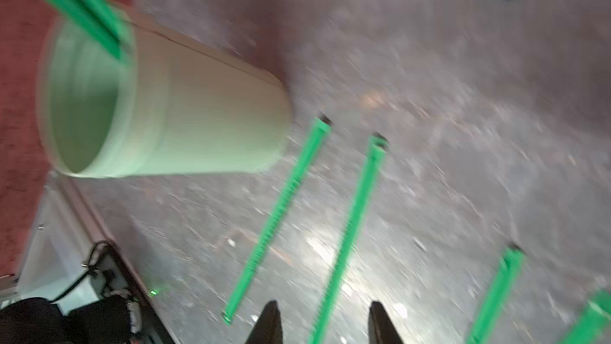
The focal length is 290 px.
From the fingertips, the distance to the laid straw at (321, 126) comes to 20cm.
